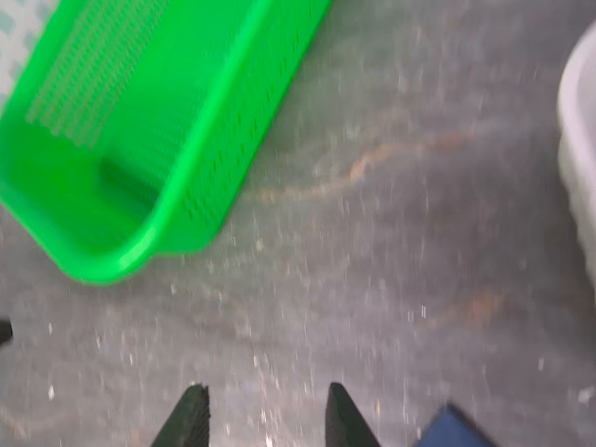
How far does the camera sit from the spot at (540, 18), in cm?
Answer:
23.8 cm
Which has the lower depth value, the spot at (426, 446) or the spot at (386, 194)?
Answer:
The spot at (426, 446)
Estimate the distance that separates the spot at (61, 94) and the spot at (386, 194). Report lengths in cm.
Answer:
33.9 cm
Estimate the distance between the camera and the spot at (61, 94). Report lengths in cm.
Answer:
34.2 cm
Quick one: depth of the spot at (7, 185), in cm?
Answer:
28.7 cm
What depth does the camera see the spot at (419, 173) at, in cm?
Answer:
24.4 cm
